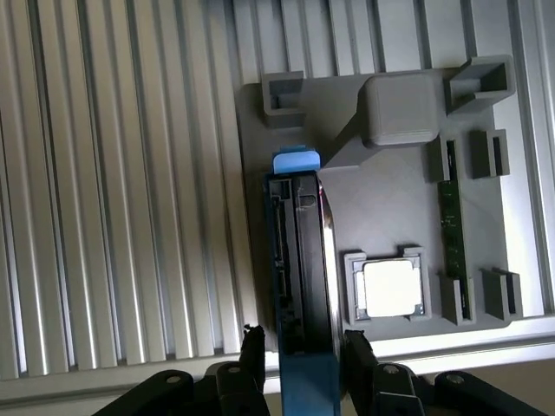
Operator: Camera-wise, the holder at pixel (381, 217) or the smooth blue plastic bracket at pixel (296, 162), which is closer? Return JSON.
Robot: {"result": "smooth blue plastic bracket"}
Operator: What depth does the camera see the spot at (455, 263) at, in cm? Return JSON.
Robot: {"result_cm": 26.0}
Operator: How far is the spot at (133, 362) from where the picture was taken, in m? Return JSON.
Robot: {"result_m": 0.279}
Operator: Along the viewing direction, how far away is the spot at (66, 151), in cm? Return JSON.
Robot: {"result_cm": 27.5}
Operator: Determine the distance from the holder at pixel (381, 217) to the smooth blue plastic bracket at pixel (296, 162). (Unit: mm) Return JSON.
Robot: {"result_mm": 176}
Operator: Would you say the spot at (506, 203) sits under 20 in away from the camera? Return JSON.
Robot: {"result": true}
